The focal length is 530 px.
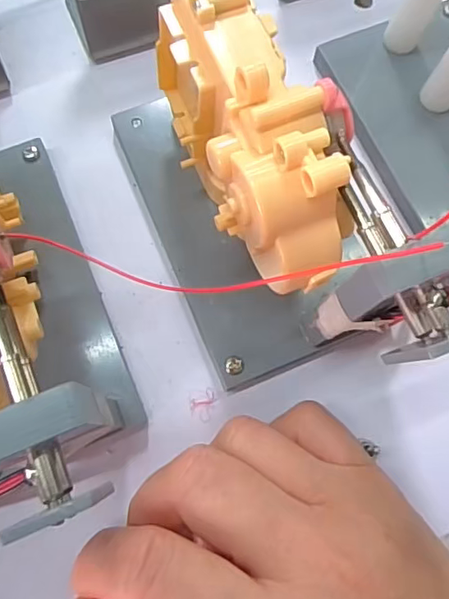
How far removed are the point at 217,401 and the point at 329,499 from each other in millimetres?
55

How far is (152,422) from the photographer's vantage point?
19.0cm

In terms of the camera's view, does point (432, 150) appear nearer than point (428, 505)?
No

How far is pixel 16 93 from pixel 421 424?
211 millimetres

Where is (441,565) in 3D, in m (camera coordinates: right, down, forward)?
(0.066, 0.081, 0.168)

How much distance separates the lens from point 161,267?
0.671ft

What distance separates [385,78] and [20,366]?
7.47 inches

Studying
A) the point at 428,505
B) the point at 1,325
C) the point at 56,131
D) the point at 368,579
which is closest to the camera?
the point at 1,325

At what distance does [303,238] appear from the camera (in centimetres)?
14.3

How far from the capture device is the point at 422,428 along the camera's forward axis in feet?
0.655

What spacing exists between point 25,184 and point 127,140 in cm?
4.4

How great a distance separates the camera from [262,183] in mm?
133

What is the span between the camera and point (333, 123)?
14.1 cm

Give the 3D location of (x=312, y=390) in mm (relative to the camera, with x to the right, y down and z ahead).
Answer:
(32, 33, 200)

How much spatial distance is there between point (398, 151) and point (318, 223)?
0.311 ft

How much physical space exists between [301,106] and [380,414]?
0.118 m

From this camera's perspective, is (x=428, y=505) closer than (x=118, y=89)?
Yes

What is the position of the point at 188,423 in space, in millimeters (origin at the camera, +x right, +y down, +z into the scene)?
(-13, 44, 192)

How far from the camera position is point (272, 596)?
5.37 inches

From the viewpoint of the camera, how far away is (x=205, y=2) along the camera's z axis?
140 mm

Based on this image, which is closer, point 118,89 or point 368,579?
point 368,579

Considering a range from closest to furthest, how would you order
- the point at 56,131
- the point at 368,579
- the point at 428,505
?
the point at 368,579, the point at 428,505, the point at 56,131

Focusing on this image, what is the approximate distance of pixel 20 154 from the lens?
0.200m
